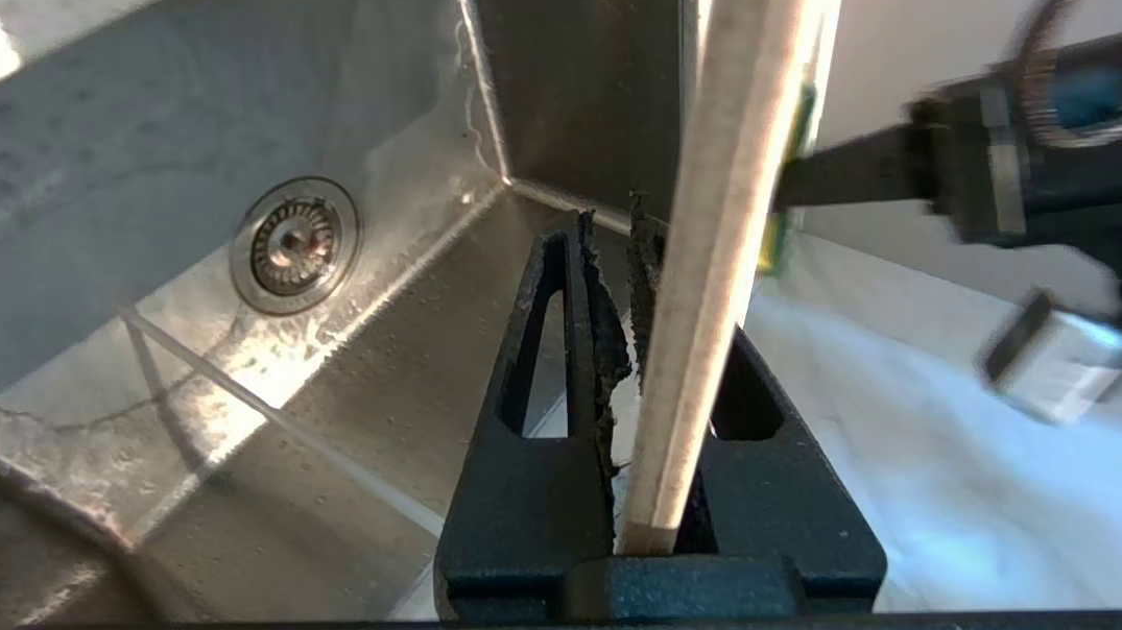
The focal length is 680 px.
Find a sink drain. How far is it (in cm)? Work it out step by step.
Position in the image: (297, 240)
Opposite edges: (263, 311), (328, 180)
Size in pixels = √((328 − 263)² + (311 − 180)²) = 146 px
Actual size ≈ 11.4 cm
Distance from the camera = focal length × actual size ÷ size in pixels = 680 × 11.4 ÷ 146 = 53.1 cm
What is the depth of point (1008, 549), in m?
0.520
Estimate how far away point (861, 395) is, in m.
0.632
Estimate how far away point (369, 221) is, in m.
0.585
